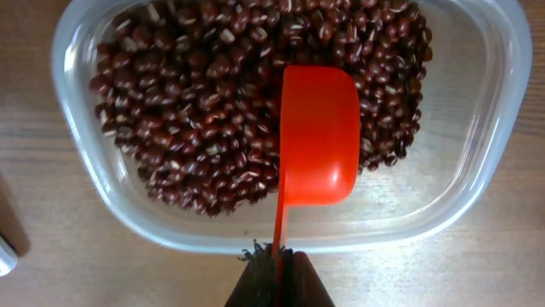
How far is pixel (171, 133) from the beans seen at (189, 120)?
0.9 cm.
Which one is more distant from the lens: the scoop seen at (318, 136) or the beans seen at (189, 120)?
The beans.
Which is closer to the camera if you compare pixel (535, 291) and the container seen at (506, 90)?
The container seen at (506, 90).
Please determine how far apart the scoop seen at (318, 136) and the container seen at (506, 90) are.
6.7 cm.
